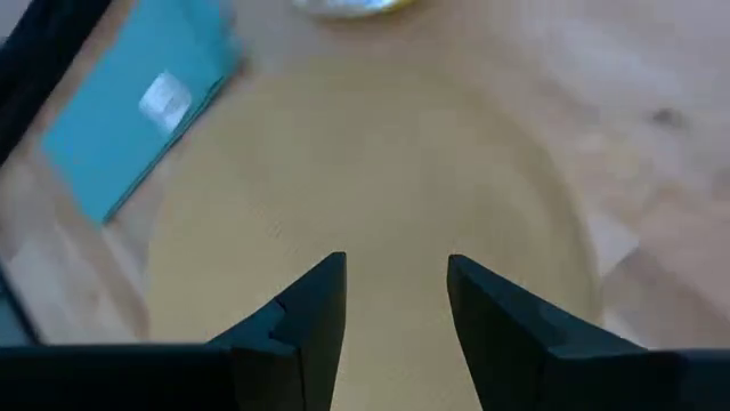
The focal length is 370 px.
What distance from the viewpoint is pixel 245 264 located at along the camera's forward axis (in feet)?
1.04

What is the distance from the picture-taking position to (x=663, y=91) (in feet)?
0.76

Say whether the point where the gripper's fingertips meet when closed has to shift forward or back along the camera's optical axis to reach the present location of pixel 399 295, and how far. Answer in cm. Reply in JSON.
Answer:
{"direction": "forward", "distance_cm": 16.3}

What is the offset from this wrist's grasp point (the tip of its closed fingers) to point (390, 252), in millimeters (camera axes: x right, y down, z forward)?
(7, 14, 168)

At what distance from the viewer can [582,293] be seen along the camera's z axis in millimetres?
236

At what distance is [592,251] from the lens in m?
0.24

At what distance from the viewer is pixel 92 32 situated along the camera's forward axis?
41.1 cm

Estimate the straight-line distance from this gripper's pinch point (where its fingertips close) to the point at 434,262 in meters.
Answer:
0.16

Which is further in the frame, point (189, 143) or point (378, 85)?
point (189, 143)

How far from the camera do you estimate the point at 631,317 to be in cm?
22.8

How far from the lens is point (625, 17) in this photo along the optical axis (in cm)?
24.2

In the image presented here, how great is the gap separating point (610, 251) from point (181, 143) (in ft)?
1.19

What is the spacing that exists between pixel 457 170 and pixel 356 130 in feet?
0.28

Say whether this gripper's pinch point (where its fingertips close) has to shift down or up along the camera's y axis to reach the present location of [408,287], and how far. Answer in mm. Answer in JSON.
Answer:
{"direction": "down", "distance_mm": 39}

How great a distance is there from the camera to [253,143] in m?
0.33

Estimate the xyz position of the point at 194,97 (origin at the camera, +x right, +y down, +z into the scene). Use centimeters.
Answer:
(-16.0, -10.3, 34.3)

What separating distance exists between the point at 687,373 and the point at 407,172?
246 mm

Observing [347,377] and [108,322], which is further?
[108,322]

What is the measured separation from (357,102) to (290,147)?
2.69 inches

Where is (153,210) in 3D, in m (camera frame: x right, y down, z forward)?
(-0.208, 0.002, 0.360)

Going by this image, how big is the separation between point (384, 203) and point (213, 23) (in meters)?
0.24

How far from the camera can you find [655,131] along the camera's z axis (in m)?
0.23

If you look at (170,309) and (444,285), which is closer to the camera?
(444,285)

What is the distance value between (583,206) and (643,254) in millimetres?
45

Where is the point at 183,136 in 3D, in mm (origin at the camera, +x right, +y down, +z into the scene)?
(-175, -69, 353)
